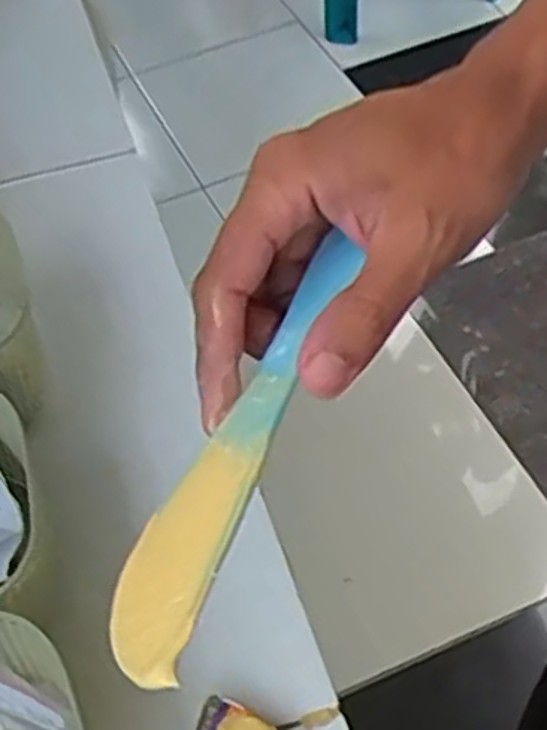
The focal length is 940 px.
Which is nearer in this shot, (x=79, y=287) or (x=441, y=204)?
(x=441, y=204)

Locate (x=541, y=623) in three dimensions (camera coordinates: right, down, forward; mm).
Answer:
(375, 362, 1305)

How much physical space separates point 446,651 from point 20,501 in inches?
37.78

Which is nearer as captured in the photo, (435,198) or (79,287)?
(435,198)

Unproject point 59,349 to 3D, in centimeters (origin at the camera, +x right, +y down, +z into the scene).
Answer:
(-13.0, -0.9, 56.8)

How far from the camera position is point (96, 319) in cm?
61.8

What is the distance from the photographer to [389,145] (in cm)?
29.7

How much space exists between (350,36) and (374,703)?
1.494 metres

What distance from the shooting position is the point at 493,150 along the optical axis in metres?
0.298

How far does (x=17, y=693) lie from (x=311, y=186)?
0.243 m

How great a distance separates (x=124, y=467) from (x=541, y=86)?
0.331 meters

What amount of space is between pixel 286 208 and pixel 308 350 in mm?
44

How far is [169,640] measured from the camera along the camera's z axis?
24.3 centimetres

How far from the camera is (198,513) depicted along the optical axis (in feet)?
0.872

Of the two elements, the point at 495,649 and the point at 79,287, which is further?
the point at 495,649

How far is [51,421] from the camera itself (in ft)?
1.698

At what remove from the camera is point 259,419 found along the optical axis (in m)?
0.286

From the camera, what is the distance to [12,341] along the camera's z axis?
44.2 cm

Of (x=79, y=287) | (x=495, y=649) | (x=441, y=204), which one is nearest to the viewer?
(x=441, y=204)

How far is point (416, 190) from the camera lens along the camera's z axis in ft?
0.954

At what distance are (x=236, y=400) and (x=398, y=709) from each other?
3.467ft

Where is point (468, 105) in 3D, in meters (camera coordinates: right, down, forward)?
(0.060, -0.080, 0.307)

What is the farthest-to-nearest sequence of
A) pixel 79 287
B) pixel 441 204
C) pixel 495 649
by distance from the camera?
1. pixel 495 649
2. pixel 79 287
3. pixel 441 204
